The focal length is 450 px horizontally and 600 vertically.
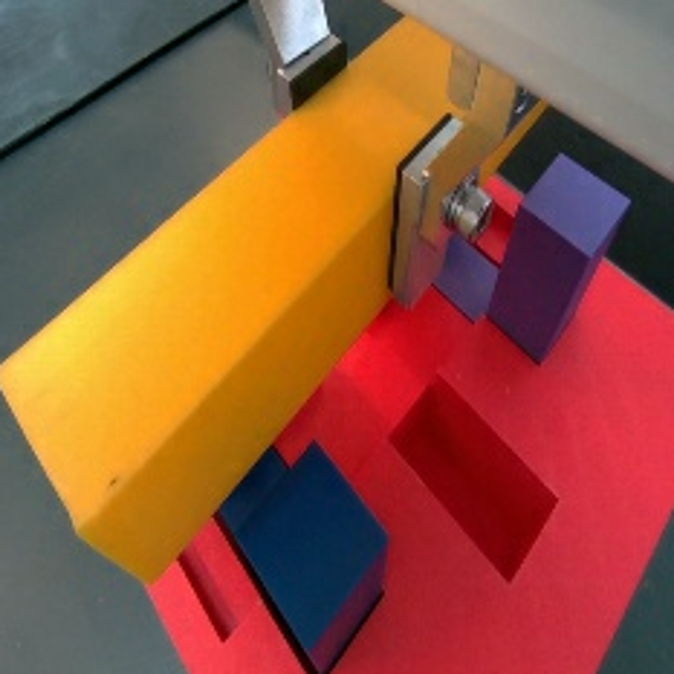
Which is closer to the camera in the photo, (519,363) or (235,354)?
(235,354)

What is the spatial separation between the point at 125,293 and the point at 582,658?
0.167 m

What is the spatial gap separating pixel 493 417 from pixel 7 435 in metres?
0.264

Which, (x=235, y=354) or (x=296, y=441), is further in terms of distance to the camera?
(x=296, y=441)

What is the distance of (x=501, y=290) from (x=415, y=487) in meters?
0.075

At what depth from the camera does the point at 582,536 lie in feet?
0.560

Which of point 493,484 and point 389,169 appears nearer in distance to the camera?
point 389,169

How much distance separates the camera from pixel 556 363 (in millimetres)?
203

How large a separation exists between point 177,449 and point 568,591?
0.146 metres

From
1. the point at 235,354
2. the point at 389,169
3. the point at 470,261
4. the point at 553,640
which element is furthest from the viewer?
the point at 470,261

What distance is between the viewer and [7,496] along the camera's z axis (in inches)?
9.54

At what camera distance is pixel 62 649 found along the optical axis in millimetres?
211

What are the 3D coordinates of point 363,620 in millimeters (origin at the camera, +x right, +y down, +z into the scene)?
(9, 73, 155)

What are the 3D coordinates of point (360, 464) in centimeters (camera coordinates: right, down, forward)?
(1.0, 4.2, 19.8)

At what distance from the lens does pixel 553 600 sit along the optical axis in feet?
0.530

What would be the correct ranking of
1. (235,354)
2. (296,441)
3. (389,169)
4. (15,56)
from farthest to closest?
(15,56)
(296,441)
(389,169)
(235,354)

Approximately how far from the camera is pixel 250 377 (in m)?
0.099

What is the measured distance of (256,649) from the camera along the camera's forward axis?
15.9 cm

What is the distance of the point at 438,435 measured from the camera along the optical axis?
0.228 meters

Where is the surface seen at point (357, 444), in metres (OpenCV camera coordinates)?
(0.009, 0.036, 0.202)

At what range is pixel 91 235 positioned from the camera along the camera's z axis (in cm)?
32.0

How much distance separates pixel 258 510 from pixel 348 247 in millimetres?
60

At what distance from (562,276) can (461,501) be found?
0.097 meters
